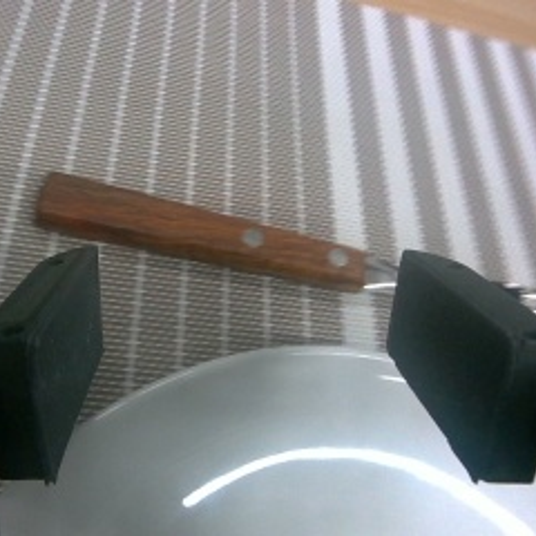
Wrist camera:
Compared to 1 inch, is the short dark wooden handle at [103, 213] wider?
No
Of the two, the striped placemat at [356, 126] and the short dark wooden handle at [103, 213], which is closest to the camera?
The short dark wooden handle
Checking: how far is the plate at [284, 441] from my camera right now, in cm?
Approximately 12.2 centimeters
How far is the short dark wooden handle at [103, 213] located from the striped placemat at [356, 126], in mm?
Approximately 108 millimeters
